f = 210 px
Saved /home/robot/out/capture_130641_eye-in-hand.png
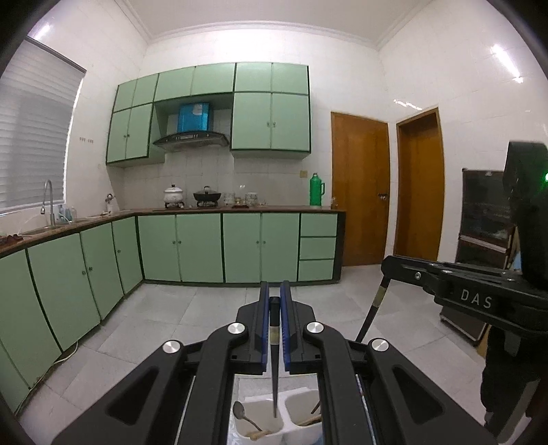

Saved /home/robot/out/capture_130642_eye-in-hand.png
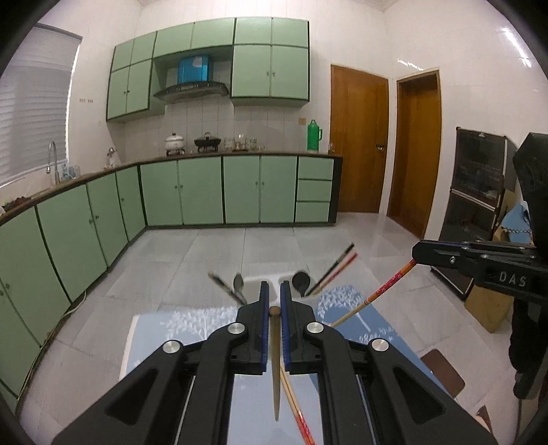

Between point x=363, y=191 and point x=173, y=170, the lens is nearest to point x=173, y=170.
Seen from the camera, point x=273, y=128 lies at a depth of 7.5 ft.
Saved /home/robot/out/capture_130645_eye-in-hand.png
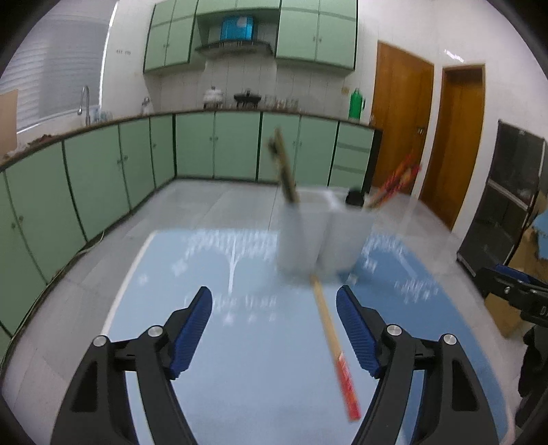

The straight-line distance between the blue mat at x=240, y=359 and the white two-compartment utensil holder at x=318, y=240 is 0.6 ft.
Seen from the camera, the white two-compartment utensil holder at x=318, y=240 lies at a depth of 1.0 ft.
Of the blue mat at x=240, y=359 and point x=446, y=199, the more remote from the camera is point x=446, y=199.
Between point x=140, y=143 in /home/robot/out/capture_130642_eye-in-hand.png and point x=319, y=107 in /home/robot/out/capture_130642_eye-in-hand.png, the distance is 7.6 ft.
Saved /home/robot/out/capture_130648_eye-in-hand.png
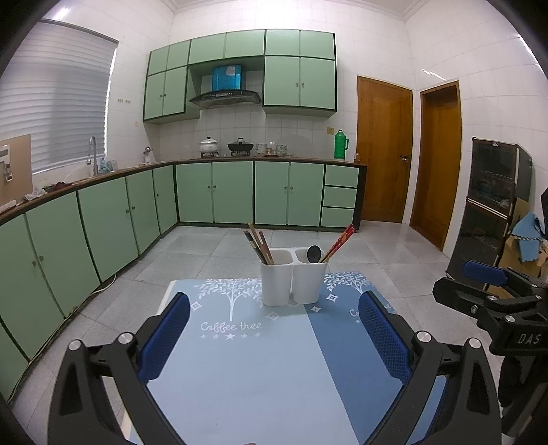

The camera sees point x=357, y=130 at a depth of 7.6 ft.
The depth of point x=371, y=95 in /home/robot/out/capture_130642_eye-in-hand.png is 7.0 ft.
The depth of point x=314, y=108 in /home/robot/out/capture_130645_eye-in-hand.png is 6.9 ft.
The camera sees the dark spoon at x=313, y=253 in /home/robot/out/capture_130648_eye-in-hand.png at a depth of 1.6 ft.
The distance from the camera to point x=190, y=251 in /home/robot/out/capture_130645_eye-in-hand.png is 1.2 ft.
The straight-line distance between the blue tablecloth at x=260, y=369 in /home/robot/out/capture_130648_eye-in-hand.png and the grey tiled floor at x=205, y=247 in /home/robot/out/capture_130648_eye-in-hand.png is 5.5 ft.
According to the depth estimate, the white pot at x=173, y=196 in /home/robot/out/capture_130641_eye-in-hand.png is 6.6 ft from the camera.
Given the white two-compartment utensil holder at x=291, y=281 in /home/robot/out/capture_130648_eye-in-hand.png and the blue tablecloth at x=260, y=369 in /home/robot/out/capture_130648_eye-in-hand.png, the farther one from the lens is the white two-compartment utensil holder.
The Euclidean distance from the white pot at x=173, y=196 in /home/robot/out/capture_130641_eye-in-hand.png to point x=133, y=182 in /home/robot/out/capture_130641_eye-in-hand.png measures 2.8 ft.
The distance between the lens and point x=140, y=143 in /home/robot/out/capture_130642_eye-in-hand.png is 7.0 ft.
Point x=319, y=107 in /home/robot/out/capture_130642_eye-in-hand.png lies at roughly 7.2 ft from the camera.
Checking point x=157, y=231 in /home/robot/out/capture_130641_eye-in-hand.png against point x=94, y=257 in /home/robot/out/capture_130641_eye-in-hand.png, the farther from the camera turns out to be point x=157, y=231 in /home/robot/out/capture_130641_eye-in-hand.png.
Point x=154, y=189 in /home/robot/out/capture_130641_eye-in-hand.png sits 7.5 ft from the camera.
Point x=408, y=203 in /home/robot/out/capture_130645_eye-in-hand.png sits 7.2 ft from the camera.
